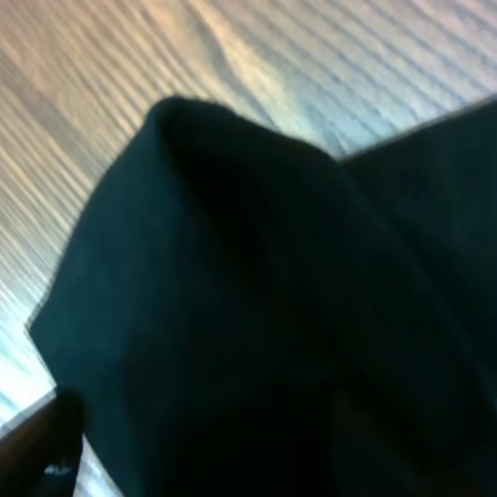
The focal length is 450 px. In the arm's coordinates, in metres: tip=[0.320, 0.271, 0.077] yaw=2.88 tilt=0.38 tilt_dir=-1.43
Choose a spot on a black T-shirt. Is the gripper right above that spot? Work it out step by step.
Black T-shirt: at (293, 276)
Spot straight below the gripper: (237, 322)
Gap right in the picture ≈ 0.020 m
Gap up in the picture ≈ 0.018 m
Picture right, in the arm's axes = (cos(yaw), sin(yaw)) = (cos(2.88), sin(2.88)) = (-0.966, 0.259)
Picture up, in the arm's axes = (-sin(yaw), cos(yaw)) = (-0.259, -0.966)
Move = gap right × picture right + gap up × picture up = 0.020 × (-0.966, 0.259) + 0.018 × (-0.259, -0.966) = (-0.024, -0.012) m
Target = tip + move = (0.320, 0.271) + (-0.024, -0.012) = (0.296, 0.259) m
Length of the move = √((-0.024)² + (-0.012)²) = 0.027 m
Lined up (within 0.02 m)? 0.027 ≥ 0.02, so no
